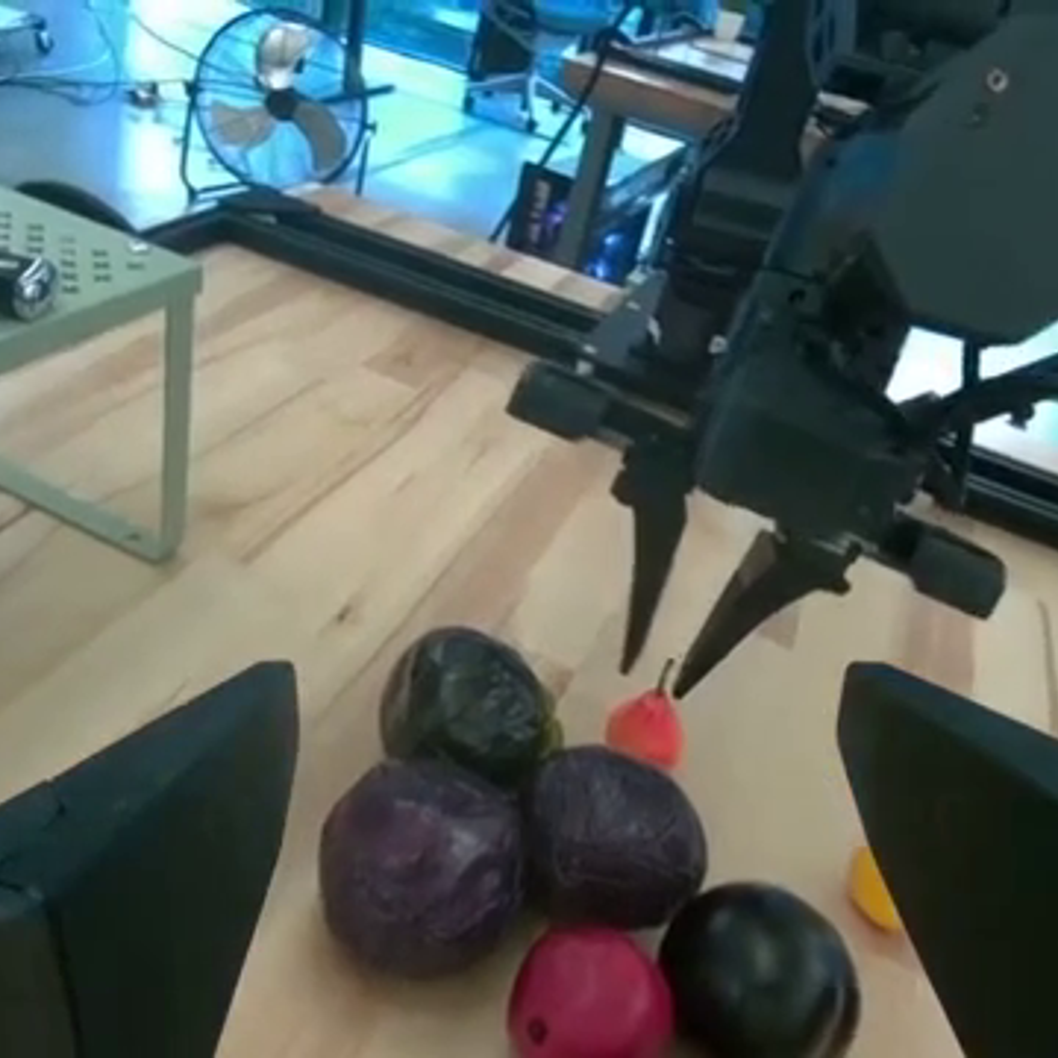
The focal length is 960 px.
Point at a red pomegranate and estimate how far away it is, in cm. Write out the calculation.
Pixel: (589, 1003)
Edges: (512, 993), (668, 993)
Apparent size = 668 - 512 = 156 px
Actual size ~ 4.3 cm
Distance = focal length * actual size / apparent size = 960 * 4.3 / 156 = 26.5 cm
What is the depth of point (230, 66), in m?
3.396
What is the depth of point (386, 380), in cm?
62.3
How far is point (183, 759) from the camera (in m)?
0.077
